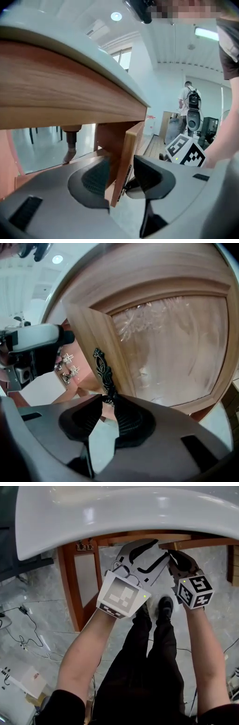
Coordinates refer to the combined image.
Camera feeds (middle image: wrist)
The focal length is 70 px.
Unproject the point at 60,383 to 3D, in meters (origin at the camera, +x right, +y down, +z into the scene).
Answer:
(-0.256, 0.098, 0.237)

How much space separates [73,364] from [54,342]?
0.988ft

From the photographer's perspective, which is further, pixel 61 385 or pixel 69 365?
pixel 69 365

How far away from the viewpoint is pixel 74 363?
0.324 m

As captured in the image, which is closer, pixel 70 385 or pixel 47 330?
pixel 47 330

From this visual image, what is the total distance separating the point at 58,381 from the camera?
0.231 meters

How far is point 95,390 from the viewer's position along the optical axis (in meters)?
0.272

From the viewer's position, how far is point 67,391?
263 mm

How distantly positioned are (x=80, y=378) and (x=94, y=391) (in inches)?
5.75

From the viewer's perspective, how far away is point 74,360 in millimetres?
325

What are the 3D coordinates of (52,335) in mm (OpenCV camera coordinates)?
(-81, -34, 59)

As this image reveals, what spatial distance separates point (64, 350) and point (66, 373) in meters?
0.118

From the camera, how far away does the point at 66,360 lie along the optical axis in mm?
276

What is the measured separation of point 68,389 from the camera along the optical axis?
0.869 feet

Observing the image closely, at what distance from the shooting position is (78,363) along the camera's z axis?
0.350m

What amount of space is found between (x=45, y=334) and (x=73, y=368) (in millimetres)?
306

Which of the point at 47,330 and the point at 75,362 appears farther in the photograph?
the point at 75,362
